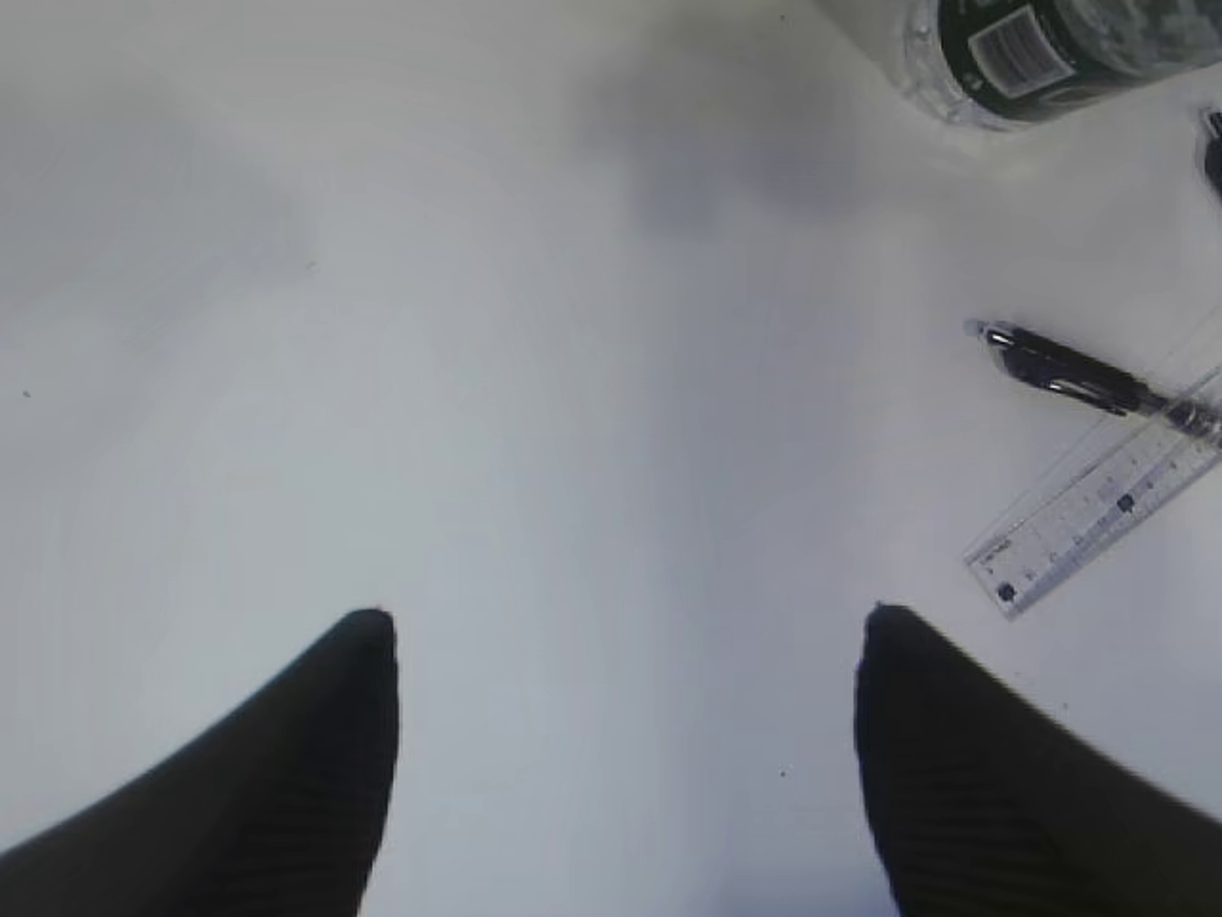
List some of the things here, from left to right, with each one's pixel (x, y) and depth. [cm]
- plastic bottle: [984, 63]; 26.0 cm
- clear plastic ruler: [1024, 560]; 32.7 cm
- black pen: [1030, 358]; 31.4 cm

